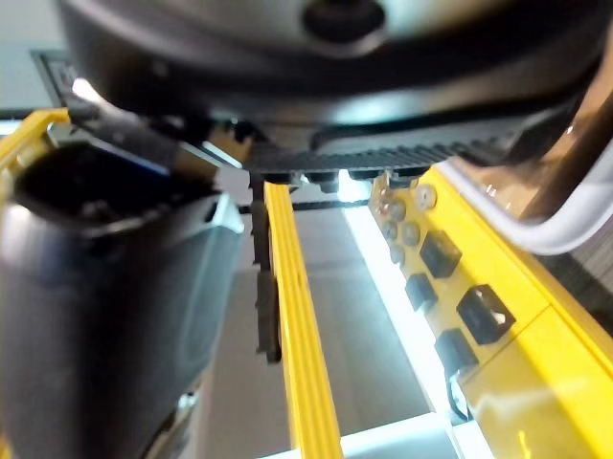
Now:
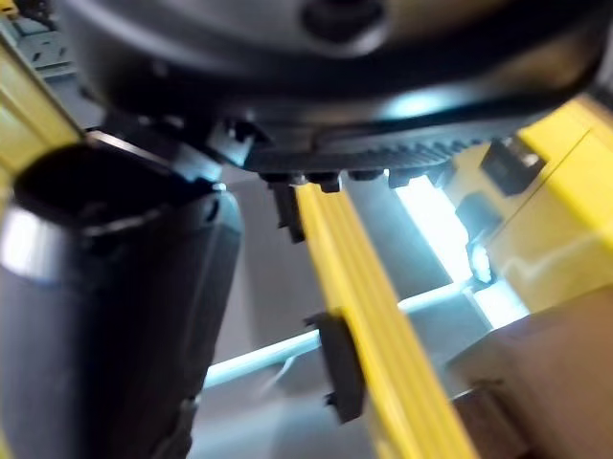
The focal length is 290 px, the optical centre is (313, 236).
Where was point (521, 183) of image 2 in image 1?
[492, 334]
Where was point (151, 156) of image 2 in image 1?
moved
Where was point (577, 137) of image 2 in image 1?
[537, 310]
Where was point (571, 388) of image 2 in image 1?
out of view
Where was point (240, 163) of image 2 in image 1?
on the gripper
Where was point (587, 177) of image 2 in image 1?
[548, 348]
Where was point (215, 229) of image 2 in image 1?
on the gripper
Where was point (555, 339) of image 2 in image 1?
out of view
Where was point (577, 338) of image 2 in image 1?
out of view
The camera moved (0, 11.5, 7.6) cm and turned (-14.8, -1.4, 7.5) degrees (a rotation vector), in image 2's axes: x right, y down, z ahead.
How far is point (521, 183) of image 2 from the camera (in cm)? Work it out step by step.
Same point in image 1: (492, 334)
Lens distortion: small
With the camera's turn undone = (492, 334) rotated by (14.8, 1.4, -7.5) degrees = (500, 233)
Disparity in y = 233 - 183 = 50 px
Pixels from centre = 233 - 236 = -3 px
Depth = (focal length * move down - pixels from centre * move ahead) / disparity = (290 * 11.5 - (-3) * 7.6) / 50 = (3335 - (-22.8)) / 50 = 3357.8 / 50 = 67.2 cm
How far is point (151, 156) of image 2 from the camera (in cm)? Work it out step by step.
Same point in image 1: it moved, so can't triangulate
Depth by eye: about 5.1 cm
